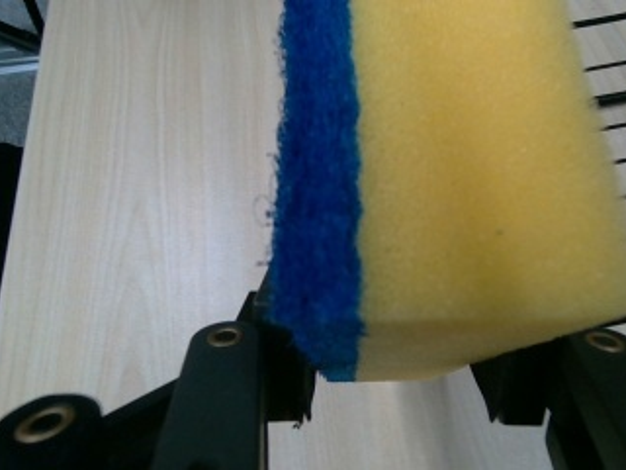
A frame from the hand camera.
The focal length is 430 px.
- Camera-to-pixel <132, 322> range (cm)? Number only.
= 21.5
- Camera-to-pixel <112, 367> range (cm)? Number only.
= 20.8
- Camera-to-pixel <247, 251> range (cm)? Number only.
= 22.3
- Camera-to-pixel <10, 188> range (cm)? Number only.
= 37.1
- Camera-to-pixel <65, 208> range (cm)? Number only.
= 24.5
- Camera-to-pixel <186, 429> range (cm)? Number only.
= 5.4
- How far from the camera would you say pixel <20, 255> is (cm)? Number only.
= 23.6
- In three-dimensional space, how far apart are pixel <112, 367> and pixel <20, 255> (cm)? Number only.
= 8.4
